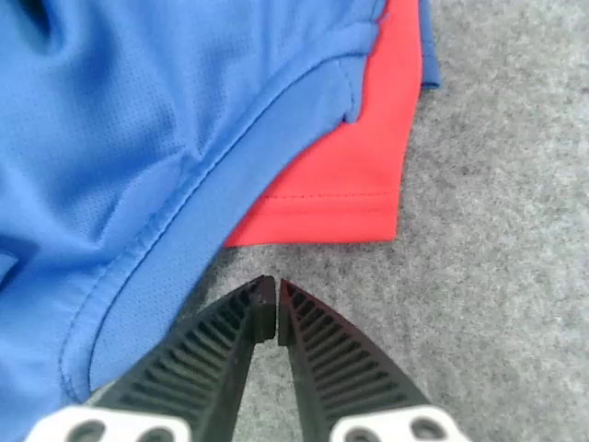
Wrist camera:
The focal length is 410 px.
Looking at this photo, what's the depth of the red shirt located at (340, 197)? -> It's 12.9 cm away.
What's the distance to point (486, 391) from the camera position? -> Depth: 13.2 cm.
The red shirt located at (340, 197) to point (216, 28), how far? -> I'd say 6.3 cm.
If I'm looking through this camera, how far away is point (269, 95)? -> Approximately 12.7 cm.
Estimate the camera's range to point (525, 365). -> Approximately 13.3 cm.
Looking at this photo, what's the depth of point (159, 132)? -> About 12.9 cm from the camera.
